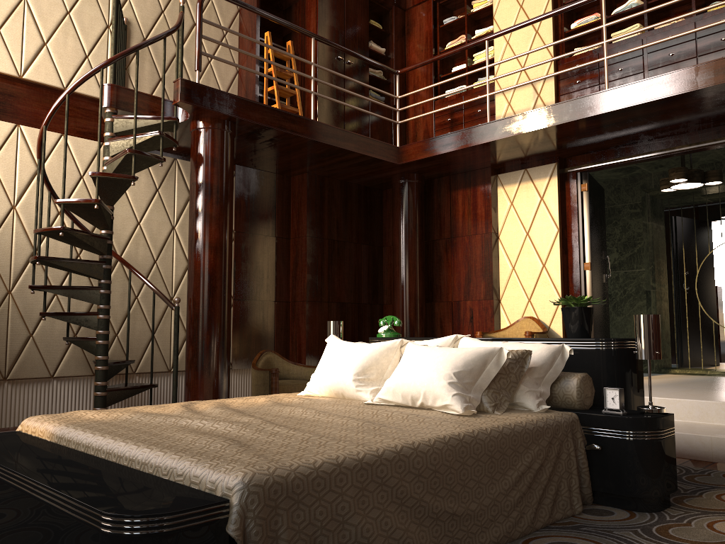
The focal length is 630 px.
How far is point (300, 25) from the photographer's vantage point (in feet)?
19.8

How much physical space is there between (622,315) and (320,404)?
15.9 feet

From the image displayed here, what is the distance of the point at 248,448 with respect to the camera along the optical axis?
1680 mm

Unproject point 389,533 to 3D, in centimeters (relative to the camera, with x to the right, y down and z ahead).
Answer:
(7, 68, 165)

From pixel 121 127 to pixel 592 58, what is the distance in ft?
12.5

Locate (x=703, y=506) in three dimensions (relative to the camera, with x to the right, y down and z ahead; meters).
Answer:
(1.34, 0.92, 2.46)

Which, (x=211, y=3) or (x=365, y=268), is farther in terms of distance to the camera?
(x=365, y=268)

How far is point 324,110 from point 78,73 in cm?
214

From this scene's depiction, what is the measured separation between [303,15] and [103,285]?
11.1 ft

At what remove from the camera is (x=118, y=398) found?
13.8ft

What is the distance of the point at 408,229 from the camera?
5950 mm

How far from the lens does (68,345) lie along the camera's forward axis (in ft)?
14.8

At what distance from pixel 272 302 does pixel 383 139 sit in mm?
2055

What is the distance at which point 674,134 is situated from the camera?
4845 mm

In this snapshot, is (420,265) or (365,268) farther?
(365,268)

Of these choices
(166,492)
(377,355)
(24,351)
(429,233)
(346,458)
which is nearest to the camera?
(166,492)

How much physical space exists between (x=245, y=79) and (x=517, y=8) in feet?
8.47

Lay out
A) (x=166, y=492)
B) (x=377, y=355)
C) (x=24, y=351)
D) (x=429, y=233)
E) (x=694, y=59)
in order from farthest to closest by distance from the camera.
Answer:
(x=429, y=233), (x=694, y=59), (x=24, y=351), (x=377, y=355), (x=166, y=492)

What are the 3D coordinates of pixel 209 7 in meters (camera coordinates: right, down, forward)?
(-1.36, -2.35, 5.59)

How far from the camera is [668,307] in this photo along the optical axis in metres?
6.50

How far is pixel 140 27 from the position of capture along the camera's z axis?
5.11m

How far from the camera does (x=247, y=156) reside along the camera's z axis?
5402 mm
